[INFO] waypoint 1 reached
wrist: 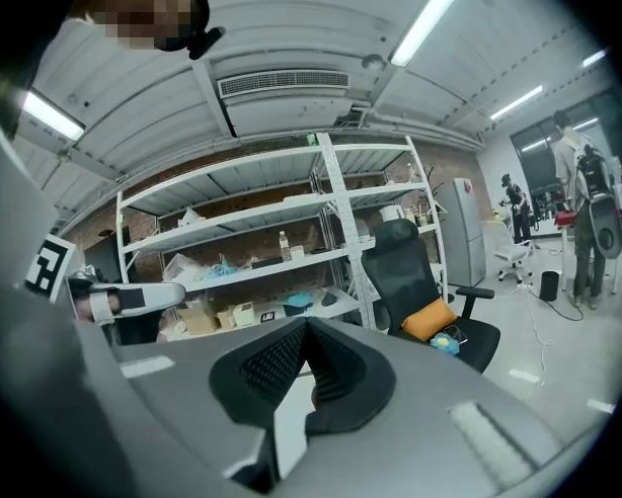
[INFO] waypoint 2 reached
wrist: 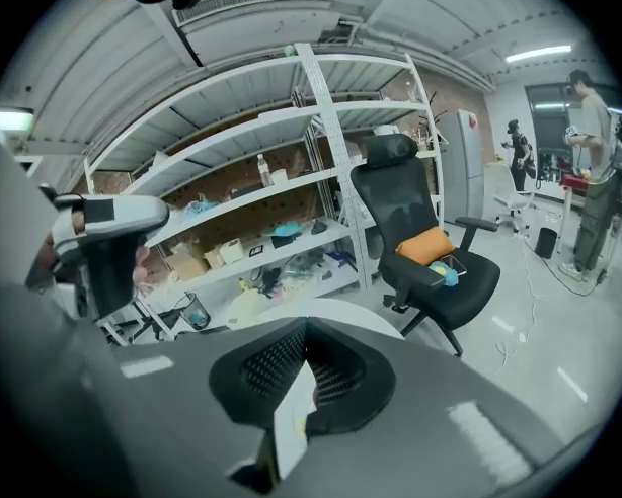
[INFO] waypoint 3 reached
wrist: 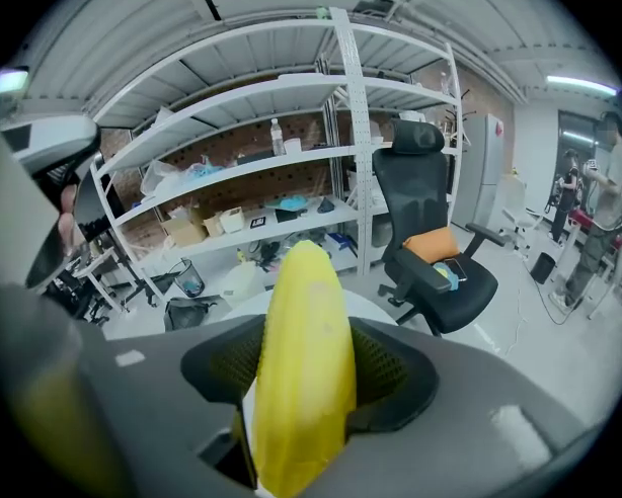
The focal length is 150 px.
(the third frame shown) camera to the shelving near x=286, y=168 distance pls Somewhere near 4.3 feet.
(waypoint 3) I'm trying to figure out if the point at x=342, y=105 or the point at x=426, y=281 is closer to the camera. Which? The point at x=426, y=281 is closer to the camera.
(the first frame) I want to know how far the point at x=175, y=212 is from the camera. I'd say 4.5 feet.
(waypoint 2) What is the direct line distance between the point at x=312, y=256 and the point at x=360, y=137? About 4.5 feet.
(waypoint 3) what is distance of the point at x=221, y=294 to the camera About 2.6 feet from the camera.
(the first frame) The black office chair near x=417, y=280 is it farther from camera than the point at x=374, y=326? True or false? False.
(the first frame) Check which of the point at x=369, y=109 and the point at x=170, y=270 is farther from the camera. Looks like the point at x=369, y=109.
